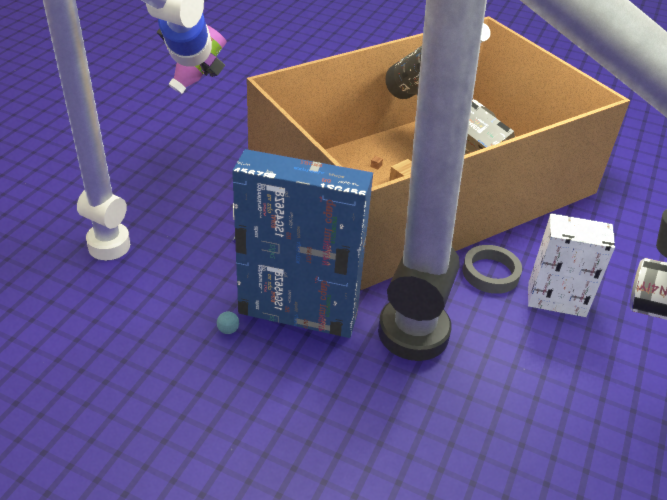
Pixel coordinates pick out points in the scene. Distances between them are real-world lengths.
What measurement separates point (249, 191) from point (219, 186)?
45.1 cm

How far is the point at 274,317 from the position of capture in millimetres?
1231

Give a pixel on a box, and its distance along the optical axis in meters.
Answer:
(300,240), 1.104 meters

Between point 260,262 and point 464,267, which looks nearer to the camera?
point 260,262

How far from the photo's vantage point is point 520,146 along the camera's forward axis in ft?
4.27

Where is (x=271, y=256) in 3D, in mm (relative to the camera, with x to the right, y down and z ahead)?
(-95, 10, 1140)

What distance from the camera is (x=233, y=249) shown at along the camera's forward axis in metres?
1.36

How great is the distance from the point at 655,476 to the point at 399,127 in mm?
916

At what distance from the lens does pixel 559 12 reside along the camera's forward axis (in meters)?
0.81

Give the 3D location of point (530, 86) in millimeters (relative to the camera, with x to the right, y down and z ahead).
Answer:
(422, -350, 1600)

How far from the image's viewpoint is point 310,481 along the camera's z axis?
1026mm

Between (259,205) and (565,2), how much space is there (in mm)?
495

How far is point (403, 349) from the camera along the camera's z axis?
1178mm

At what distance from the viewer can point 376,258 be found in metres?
1.27

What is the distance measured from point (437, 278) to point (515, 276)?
0.911 ft

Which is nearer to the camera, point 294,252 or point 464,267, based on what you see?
point 294,252

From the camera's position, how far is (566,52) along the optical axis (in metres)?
2.02

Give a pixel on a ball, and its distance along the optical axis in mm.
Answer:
[228,322], 1188 mm
